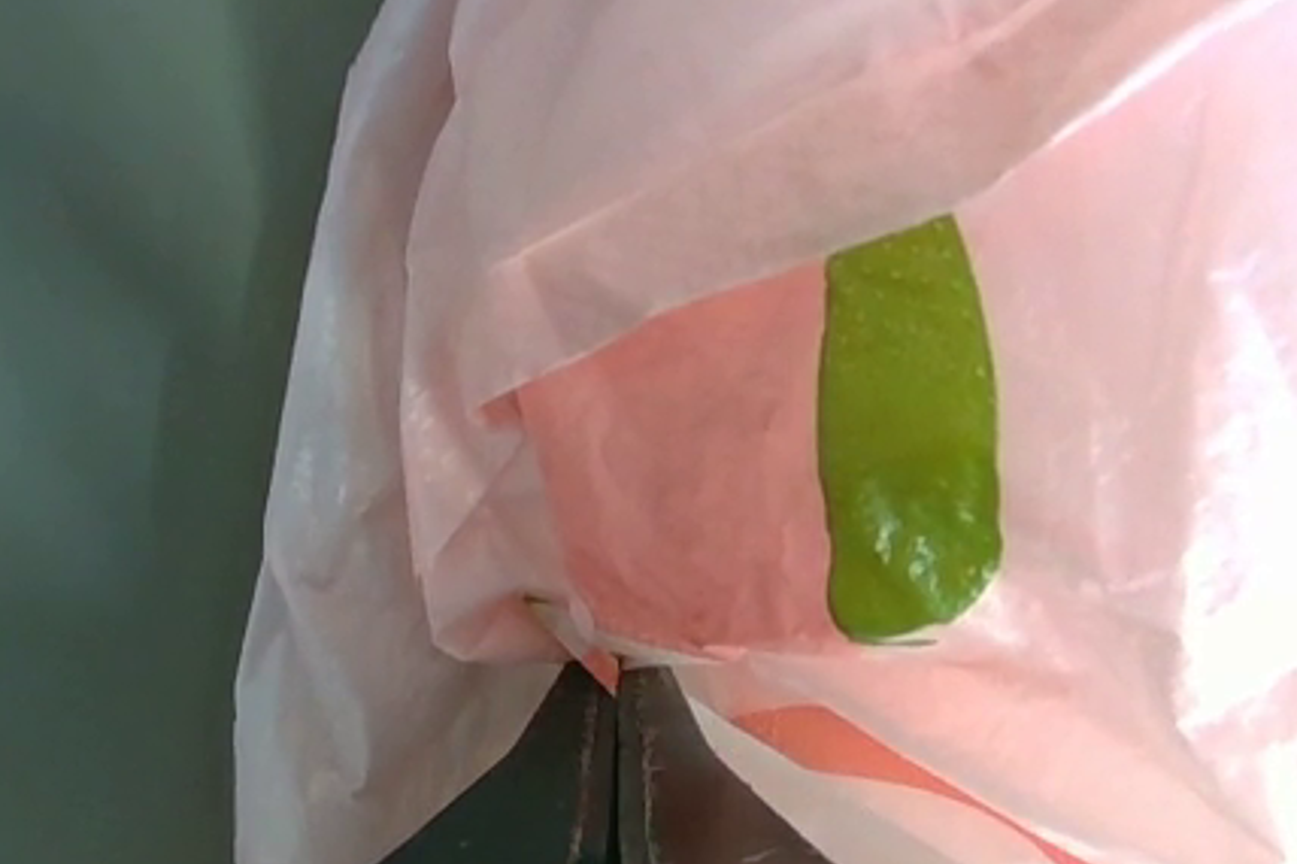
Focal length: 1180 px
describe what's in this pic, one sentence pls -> Dark gripper jaws are up against a crumpled, translucent pinkish-white plastic bag or film with a glossy green patch showing on it, over a grey-green surface.
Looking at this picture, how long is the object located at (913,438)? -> Around 2.1 inches.
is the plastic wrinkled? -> Yes, it's creased and folded.
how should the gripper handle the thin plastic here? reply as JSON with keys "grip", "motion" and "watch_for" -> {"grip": "pinch a fold firmly between the jaw tips", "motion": "lift slowly and smoothly", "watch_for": "tearing or the film slipping out of the jaws"}
